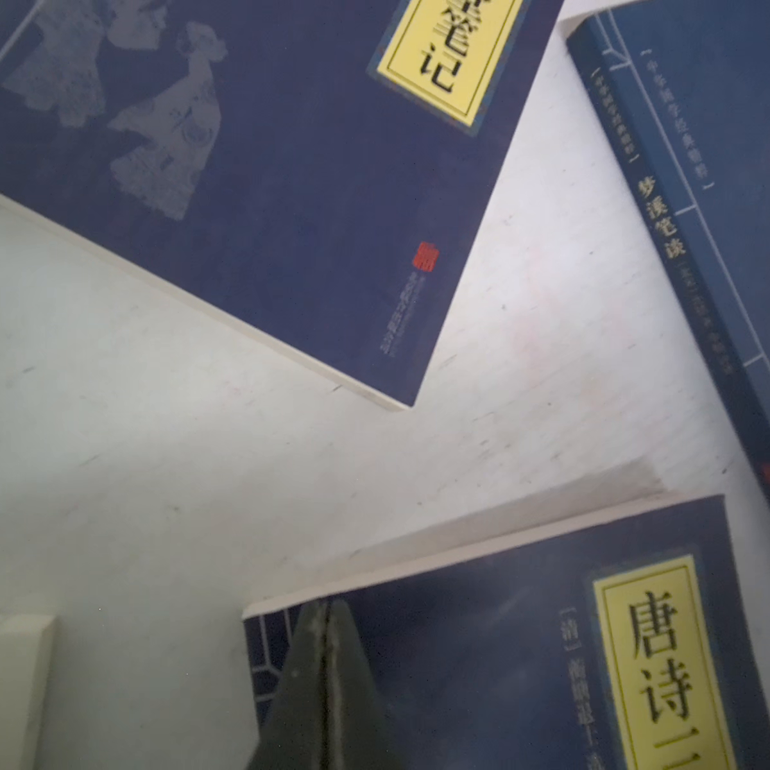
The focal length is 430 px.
**In 3D, how far are the fingertips from the book at (486, 666)?**
0.042 m.

